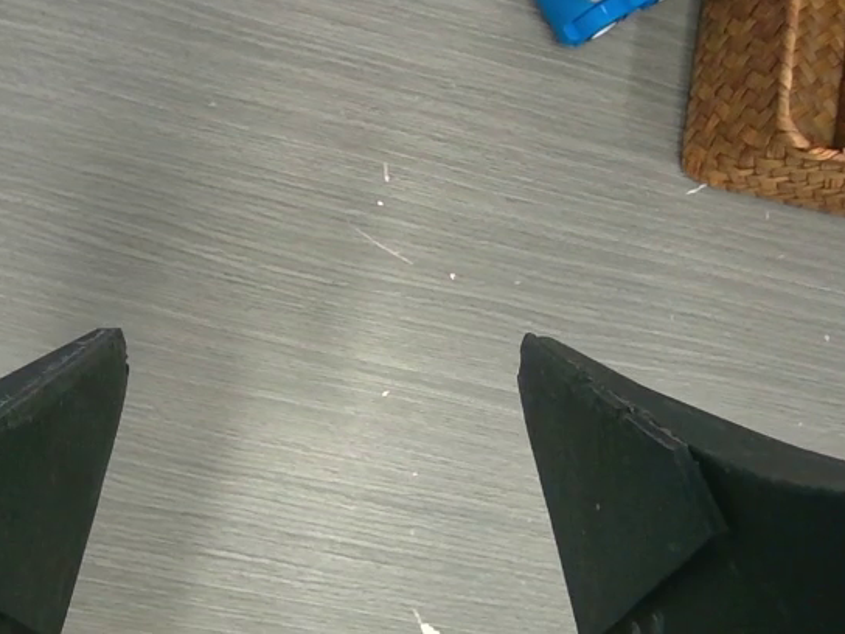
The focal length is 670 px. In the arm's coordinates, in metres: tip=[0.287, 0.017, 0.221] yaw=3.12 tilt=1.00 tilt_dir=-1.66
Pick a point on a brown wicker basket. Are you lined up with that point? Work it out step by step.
Brown wicker basket: pixel (842, 52)
Where the gripper would land if it went straight down: (285, 345)
Offset right in the picture: about 0.334 m
Offset up in the picture: about 0.174 m
Picture right, in the arm's axes = (cos(yaw), sin(yaw)) = (cos(3.12), sin(3.12)) = (-1.000, 0.022)
Picture up, in the arm's axes = (-sin(yaw), cos(yaw)) = (-0.022, -1.000)
Move = offset right * picture right + offset up * picture up = 0.334 * (-1.000, 0.022) + 0.174 * (-0.022, -1.000) = (-0.338, -0.167) m
New position = tip + move = (0.287, 0.017) + (-0.338, -0.167) = (-0.051, -0.150) m
Length of the move = sqrt((-0.338)^2 + (-0.167)^2) = 0.377 m
Lined up (within 0.02 m)? 0.377 >= 0.02, so no
